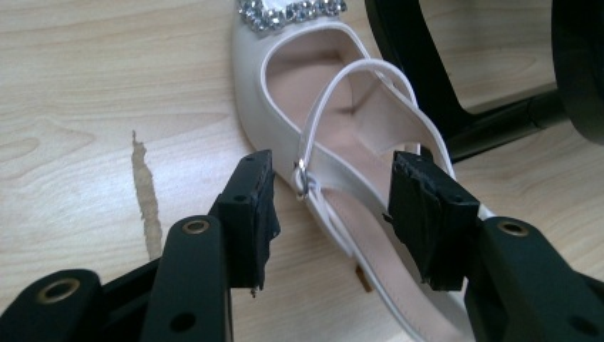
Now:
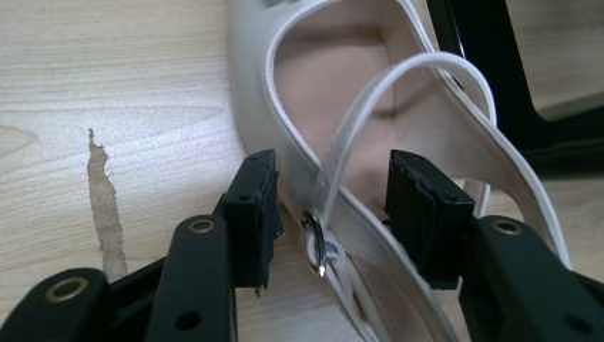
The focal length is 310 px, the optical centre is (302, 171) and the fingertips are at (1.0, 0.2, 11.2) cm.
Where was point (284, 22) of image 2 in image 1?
[270, 48]
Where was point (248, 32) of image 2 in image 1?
[245, 58]
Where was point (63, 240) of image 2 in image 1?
[114, 211]
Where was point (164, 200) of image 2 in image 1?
[189, 180]
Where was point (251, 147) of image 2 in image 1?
[253, 140]
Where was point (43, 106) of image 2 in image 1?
[100, 116]
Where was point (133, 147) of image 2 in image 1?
[164, 143]
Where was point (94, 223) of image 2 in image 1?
[137, 198]
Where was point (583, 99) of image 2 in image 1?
[499, 99]
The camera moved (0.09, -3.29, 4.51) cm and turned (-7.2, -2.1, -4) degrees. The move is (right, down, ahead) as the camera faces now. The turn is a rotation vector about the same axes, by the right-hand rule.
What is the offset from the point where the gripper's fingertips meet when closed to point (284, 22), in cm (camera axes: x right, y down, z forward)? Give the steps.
In image 1: (270, 48)
Lens distortion: small
Corrected for the turn = (270, 48) rotated by (7.2, 2.1, 4) degrees = (290, -1)
Disparity in y = -1 - 22 = -23 px
Pixels from centre = -1 - 171 = -172 px
Depth = (focal length × move down - pixels from centre × move ahead) / disparity = (310 × (-3.29) - (-172) × 4.51) / (-23) = (-1019.9 - (-775.72)) / (-23) = -244.18 / (-23) = 10.6 cm
Right of the camera = (x - centre x) × depth / focal length = (284 - 302) × 10.6 / 310 = -0.6 cm
Down from the camera = (y - centre y) × depth / focal length = (22 - 171) × 10.6 / 310 = -5.1 cm
Offset = (right, down, depth) - fingertips = (-0.6, -5.1, 10.6) - (1.0, 0.2, 11.2) = (-1.6, -5.3, -0.6) cm
Between the fingers? no
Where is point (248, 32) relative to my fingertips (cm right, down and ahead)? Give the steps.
In image 1: (245, 58)
Lens distortion: small
Corrected for the turn = (245, 58) rotated by (7.2, 2.1, 4) degrees = (264, 9)
Disparity in y = 9 - 32 = -23 px
Pixels from centre = 9 - 171 = -162 px
Depth = (focal length × move down - pixels from centre × move ahead) / disparity = (310 × (-3.29) - (-162) × 4.51) / (-23) = (-1019.9 - (-730.62)) / (-23) = -289.28 / (-23) = 12.6 cm
Right of the camera = (x - centre x) × depth / focal length = (248 - 302) × 12.6 / 310 = -2.2 cm
Down from the camera = (y - centre y) × depth / focal length = (32 - 171) × 12.6 / 310 = -5.6 cm
Offset = (right, down, depth) - fingertips = (-2.2, -5.6, 12.6) - (1.0, 0.2, 11.2) = (-3.2, -5.8, 1.4) cm
Between the fingers? no
